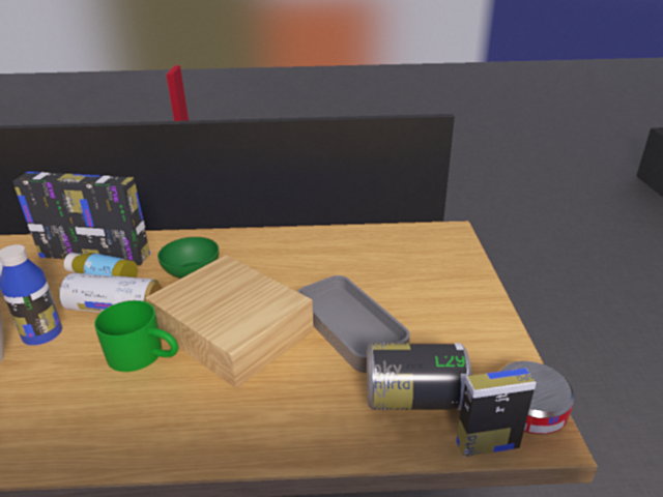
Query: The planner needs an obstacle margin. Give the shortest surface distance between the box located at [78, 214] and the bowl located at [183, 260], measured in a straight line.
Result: 1.7 inches
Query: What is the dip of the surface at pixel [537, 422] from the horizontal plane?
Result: 90°
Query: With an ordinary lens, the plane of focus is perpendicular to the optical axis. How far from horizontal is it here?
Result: 59°
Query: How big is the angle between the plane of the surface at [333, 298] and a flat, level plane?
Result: 0°
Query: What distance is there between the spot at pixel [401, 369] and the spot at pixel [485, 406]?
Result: 3.8 inches
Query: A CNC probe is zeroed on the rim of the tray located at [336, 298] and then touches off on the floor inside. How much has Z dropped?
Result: 0.8 inches
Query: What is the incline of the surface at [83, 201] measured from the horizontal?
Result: 90°
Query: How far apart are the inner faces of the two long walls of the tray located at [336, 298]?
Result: 3.0 inches
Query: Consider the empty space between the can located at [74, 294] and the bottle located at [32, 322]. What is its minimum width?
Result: 0.5 inches
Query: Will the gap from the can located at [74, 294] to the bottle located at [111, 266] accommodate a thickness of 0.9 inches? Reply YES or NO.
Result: NO
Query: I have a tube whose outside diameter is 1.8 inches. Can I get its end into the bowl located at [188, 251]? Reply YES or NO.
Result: YES
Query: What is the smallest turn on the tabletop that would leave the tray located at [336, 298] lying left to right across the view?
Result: 58°
